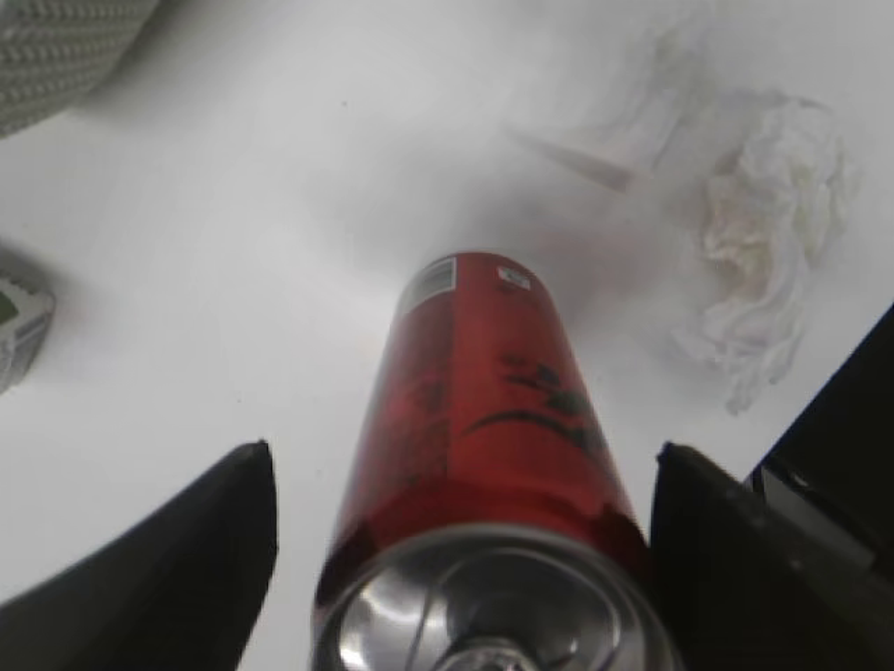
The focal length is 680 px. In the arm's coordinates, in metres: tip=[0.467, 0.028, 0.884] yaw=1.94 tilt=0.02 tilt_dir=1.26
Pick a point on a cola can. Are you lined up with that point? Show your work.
Cola can: pixel (482, 435)
Spot straight below the gripper: (464, 502)
Error right in the image ≈ 0.003 m
Error up in the image ≈ 0.016 m
Image right, in the arm's axes = (cos(yaw), sin(yaw)) = (cos(1.94), sin(1.94)) = (-0.361, 0.933)
Image up, in the arm's axes = (-sin(yaw), cos(yaw)) = (-0.933, -0.361)
Move = error right · image right + error up · image up = 0.003 · (-0.361, 0.933) + 0.016 · (-0.933, -0.361) = (-0.016, -0.003) m
Goal = tip + move = (0.467, 0.028) + (-0.016, -0.003) = (0.451, 0.025) m
Length of the move = √((-0.016)² + (-0.003)²) = 0.016 m
Lined up (within 0.02 m)? 0.016 < 0.02, so yes
